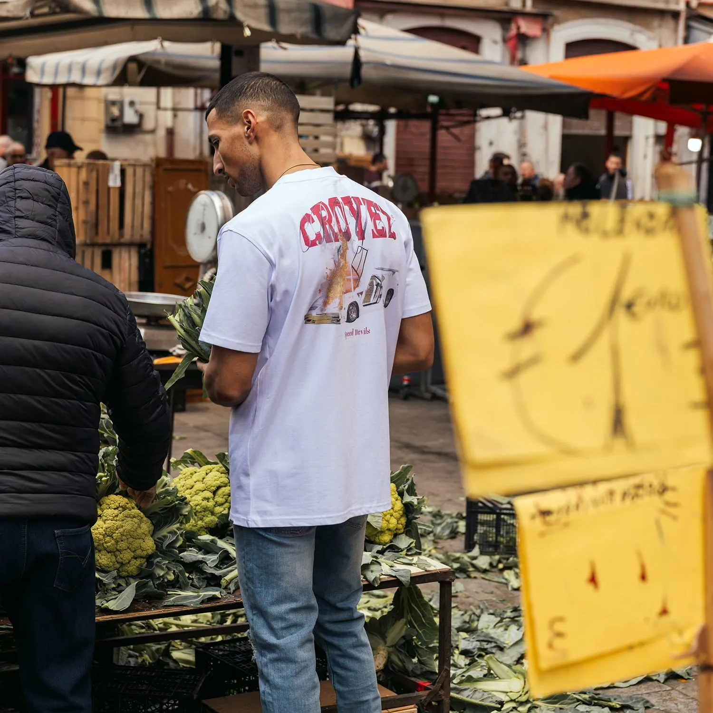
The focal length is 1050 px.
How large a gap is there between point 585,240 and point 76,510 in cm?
145

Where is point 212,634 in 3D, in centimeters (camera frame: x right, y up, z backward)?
(-47, -91, -344)

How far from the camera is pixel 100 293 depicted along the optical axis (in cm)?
253

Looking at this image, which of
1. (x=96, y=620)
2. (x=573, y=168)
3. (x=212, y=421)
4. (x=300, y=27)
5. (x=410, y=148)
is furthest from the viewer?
(x=410, y=148)

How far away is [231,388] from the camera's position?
2.36 m

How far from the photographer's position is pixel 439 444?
26.0 feet

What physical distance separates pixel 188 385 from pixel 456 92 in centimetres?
500

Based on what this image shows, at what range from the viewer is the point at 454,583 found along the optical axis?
194 inches

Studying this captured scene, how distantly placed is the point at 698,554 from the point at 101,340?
57.1 inches

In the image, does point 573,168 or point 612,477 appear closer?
point 612,477

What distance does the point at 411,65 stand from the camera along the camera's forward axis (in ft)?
29.7

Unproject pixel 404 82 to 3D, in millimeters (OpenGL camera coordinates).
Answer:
(406, 2329, -8906)

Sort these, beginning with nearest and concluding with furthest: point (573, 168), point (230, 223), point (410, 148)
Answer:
point (230, 223) < point (573, 168) < point (410, 148)

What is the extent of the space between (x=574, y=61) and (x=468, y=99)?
3.82ft

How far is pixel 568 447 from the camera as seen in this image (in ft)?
5.06

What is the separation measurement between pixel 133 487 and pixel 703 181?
1760cm

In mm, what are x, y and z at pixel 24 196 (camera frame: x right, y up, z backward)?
(-794, 382, -2504)

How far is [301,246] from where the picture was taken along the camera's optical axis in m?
2.35

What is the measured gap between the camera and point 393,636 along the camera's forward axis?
12.0ft

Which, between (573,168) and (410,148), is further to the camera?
(410,148)

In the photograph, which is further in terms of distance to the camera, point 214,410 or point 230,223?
point 214,410

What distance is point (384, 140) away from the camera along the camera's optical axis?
18.2 meters

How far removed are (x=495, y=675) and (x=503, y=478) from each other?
8.54 feet
